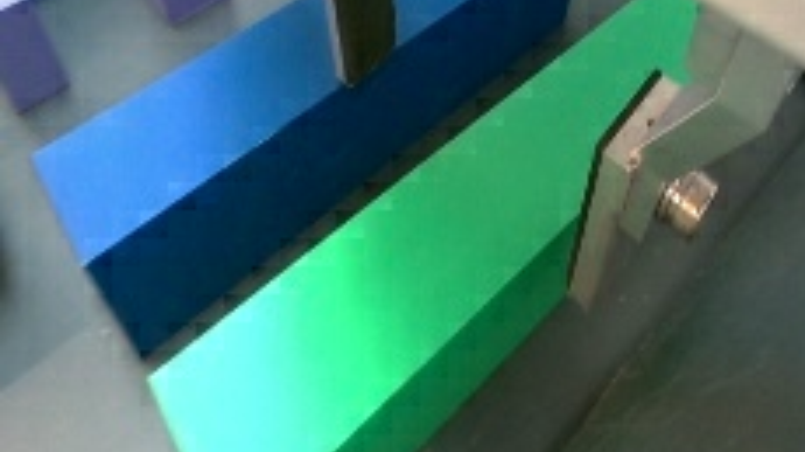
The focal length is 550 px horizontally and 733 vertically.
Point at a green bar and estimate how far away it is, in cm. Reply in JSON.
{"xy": [299, 404], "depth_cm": 12.1}
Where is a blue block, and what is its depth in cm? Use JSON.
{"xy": [176, 194], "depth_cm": 14.6}
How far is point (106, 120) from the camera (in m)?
0.157
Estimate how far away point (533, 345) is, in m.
0.173
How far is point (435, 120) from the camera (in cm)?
21.2
